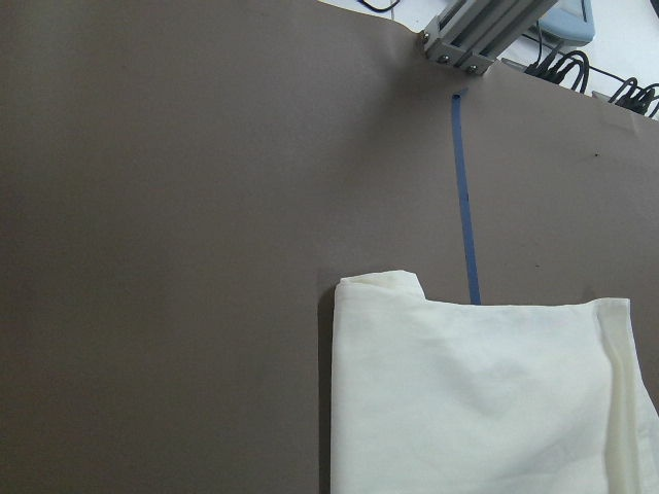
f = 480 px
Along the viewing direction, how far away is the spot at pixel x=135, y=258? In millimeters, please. The distance between the lens and the spot at pixel x=135, y=258 is 285 mm.
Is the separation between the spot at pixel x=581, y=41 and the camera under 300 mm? No
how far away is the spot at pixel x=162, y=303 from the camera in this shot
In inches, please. Relative to the camera, the spot at pixel x=162, y=303 sits at a depth of 11 in.
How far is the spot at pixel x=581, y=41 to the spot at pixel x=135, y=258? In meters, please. In the real scene, the spot at pixel x=581, y=41 and the spot at pixel x=135, y=258 are separated by 0.72 m, point to point.
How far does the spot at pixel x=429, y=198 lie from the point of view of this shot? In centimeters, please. Looking through the camera, the spot at pixel x=429, y=198 is about 39 cm away.
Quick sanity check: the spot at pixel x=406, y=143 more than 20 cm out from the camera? Yes
